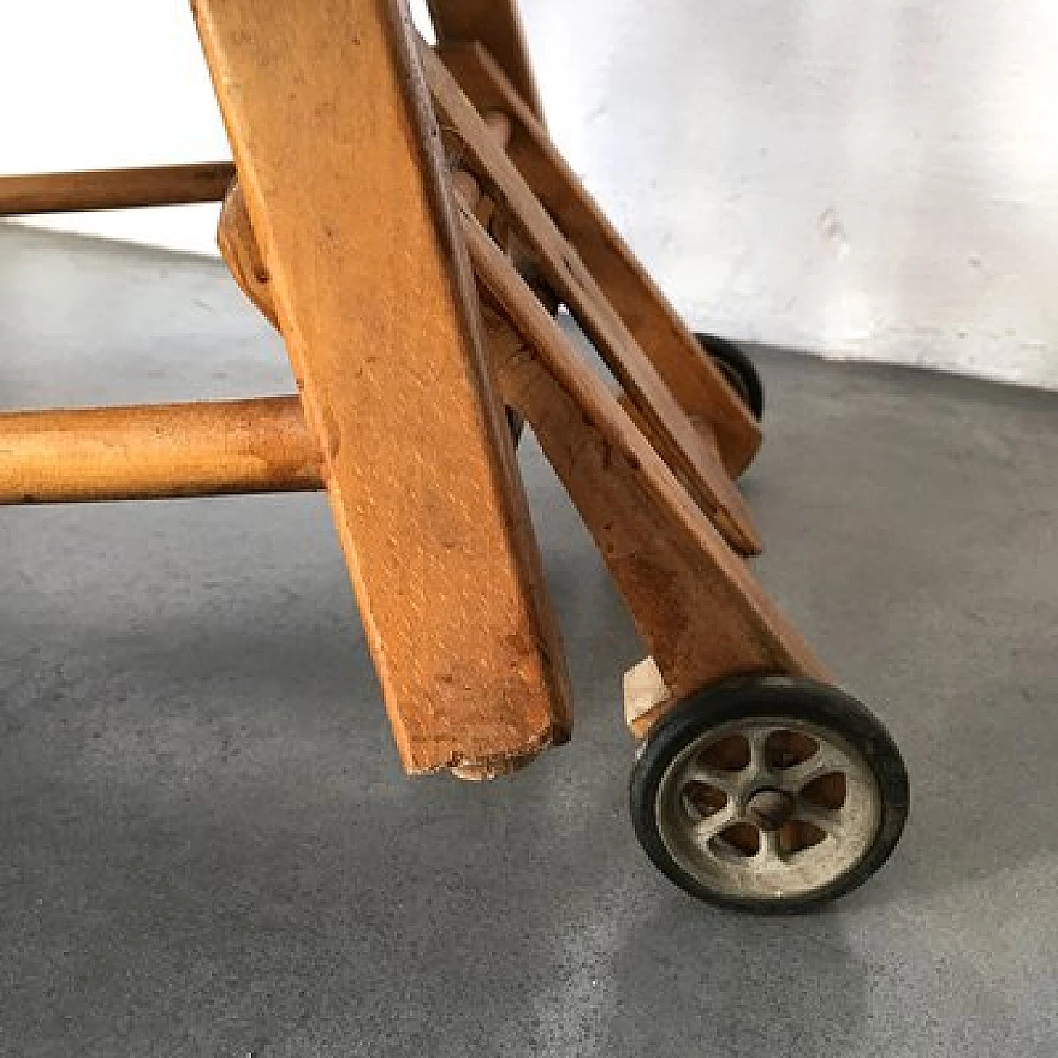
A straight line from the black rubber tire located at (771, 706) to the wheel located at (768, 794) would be 1 inch long.
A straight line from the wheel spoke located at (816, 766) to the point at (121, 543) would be 10 inches long.
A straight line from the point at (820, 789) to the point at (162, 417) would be 7 inches long.
